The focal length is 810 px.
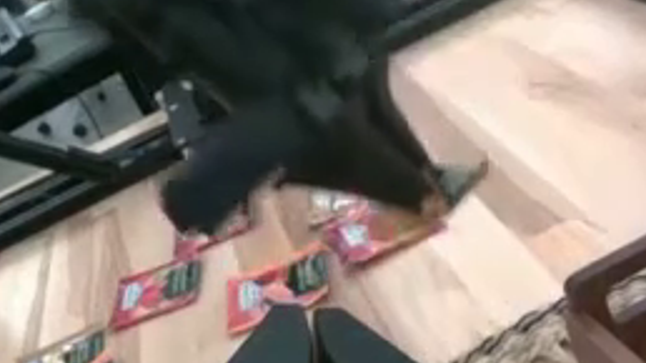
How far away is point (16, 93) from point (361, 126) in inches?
34.86

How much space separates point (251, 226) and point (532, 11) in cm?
35.0

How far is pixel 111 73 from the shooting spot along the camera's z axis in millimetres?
1202

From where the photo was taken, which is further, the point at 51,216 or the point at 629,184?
the point at 51,216

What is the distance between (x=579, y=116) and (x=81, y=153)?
49.4 centimetres

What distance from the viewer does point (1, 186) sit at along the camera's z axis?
93.7 cm

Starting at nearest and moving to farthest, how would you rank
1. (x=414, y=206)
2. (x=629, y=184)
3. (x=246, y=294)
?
(x=414, y=206), (x=629, y=184), (x=246, y=294)

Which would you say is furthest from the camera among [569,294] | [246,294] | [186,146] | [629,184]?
[186,146]

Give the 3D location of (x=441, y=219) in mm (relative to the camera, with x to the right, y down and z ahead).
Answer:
(80, 26, 571)

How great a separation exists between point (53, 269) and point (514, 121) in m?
0.431

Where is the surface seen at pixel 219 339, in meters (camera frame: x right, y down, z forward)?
(-0.072, 0.108, 0.553)

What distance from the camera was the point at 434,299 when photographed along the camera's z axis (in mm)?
505

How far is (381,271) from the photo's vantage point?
1.794 ft

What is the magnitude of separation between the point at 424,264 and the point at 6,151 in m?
0.484

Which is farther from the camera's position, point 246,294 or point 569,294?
point 246,294

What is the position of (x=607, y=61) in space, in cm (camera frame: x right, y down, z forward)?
(21.9, -9.4, 66.5)

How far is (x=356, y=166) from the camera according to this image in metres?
0.392

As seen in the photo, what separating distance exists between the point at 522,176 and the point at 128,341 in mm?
306

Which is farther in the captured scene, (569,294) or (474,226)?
(474,226)

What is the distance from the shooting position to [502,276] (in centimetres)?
49.8

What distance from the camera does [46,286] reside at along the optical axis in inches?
28.31

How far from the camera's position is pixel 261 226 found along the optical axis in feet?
2.163

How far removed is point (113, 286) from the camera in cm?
67.1
